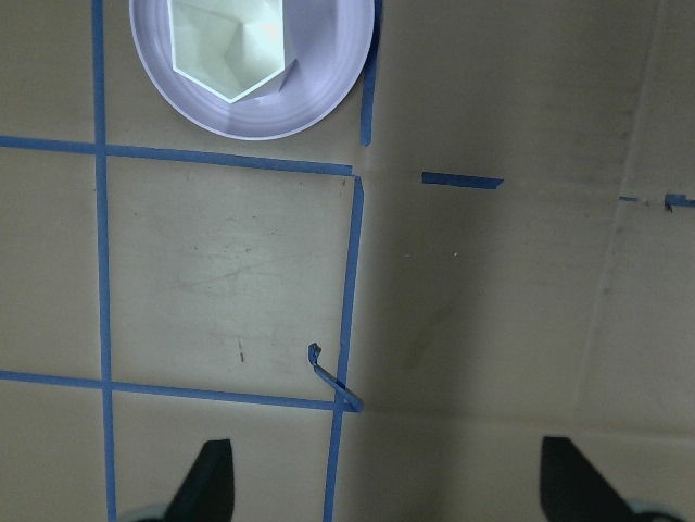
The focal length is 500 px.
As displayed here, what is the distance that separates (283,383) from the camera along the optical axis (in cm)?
51.5

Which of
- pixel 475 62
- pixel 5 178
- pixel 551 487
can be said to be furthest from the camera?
pixel 5 178

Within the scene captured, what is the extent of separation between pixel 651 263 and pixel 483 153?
193mm

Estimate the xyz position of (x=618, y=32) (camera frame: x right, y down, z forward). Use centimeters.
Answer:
(22.7, -19.5, 42.7)

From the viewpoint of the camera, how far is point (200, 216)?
475 mm

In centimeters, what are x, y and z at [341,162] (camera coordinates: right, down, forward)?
(-1.0, -8.9, 45.9)

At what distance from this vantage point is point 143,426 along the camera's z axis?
0.531 metres

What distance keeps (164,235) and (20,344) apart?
0.195 m

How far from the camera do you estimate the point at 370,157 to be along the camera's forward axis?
18.01 inches

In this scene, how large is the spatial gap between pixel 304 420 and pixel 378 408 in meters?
0.078

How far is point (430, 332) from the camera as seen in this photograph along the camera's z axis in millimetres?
498

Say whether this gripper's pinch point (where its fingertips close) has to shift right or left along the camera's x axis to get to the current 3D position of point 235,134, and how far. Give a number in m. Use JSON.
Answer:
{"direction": "left", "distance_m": 0.113}

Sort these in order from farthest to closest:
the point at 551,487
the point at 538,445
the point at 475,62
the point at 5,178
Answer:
the point at 538,445
the point at 5,178
the point at 475,62
the point at 551,487

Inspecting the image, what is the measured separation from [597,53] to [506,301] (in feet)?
0.766

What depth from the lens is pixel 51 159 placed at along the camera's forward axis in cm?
46.4

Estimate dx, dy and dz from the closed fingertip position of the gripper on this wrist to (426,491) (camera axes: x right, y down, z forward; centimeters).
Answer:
(6.8, 19.1, 38.2)

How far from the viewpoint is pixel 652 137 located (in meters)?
0.448

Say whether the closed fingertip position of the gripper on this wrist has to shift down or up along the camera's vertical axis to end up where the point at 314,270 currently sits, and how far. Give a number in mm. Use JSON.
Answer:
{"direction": "up", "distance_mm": 49}

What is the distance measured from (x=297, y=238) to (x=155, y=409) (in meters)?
0.239

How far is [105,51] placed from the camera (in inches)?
17.34

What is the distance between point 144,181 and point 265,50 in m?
0.163

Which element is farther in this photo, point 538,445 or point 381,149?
point 538,445

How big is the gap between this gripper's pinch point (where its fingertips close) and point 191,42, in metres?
0.323

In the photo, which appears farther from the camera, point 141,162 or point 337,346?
point 337,346

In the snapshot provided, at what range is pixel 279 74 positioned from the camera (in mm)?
388

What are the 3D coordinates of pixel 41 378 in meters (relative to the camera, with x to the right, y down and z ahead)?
(-0.322, 0.123, 0.520)

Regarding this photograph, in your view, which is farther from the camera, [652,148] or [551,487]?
[652,148]
